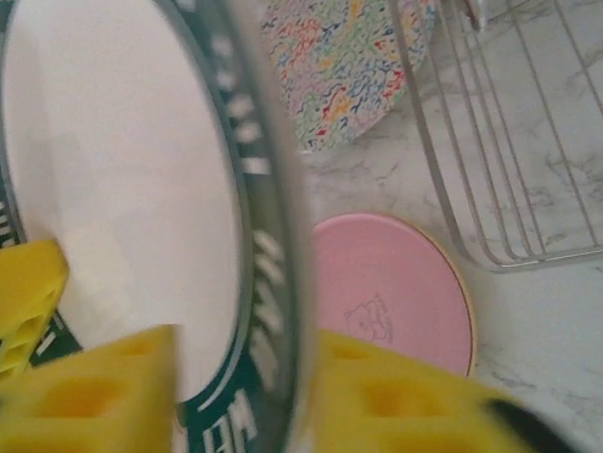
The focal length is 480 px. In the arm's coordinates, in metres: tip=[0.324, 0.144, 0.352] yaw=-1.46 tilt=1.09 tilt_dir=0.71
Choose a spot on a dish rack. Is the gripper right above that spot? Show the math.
Dish rack: pixel (519, 101)
Going straight down, the gripper lands at: (242, 350)
Gap right in the picture ≈ -0.023 m (measured in the arm's xy plane; from this camera angle, the point appears right of the landing spot)
Gap up in the picture ≈ 0.196 m
Picture right, in the arm's axes = (cos(yaw), sin(yaw)) = (cos(-1.46), sin(-1.46)) = (0.111, -0.994)
Picture up, in the arm's axes = (-sin(yaw), cos(yaw)) = (0.994, 0.111)
Move = gap right * picture right + gap up * picture up = -0.023 * (0.111, -0.994) + 0.196 * (0.994, 0.111) = (0.192, 0.045) m
Goal = tip + move = (0.324, 0.144) + (0.192, 0.045) = (0.516, 0.189) m
Distance to move = sqrt(0.192^2 + 0.045^2) = 0.197 m
Lined up (within 0.02 m)? 0.197 >= 0.02, so no
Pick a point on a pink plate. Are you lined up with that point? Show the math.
Pink plate: pixel (392, 292)
Going straight down, the gripper lands at: (242, 350)
Gap right in the picture ≈ -0.158 m (measured in the arm's xy plane; from this camera angle, the point appears right of the landing spot)
Gap up in the picture ≈ 0.057 m
Picture right, in the arm's axes = (cos(yaw), sin(yaw)) = (cos(-1.46), sin(-1.46)) = (0.111, -0.994)
Picture up, in the arm's axes = (-sin(yaw), cos(yaw)) = (0.994, 0.111)
Move = gap right * picture right + gap up * picture up = -0.158 * (0.111, -0.994) + 0.057 * (0.994, 0.111) = (0.039, 0.163) m
Goal = tip + move = (0.324, 0.144) + (0.039, 0.163) = (0.363, 0.307) m
Distance to move = sqrt(0.039^2 + 0.163^2) = 0.168 m
Lined up (within 0.02 m)? 0.168 >= 0.02, so no
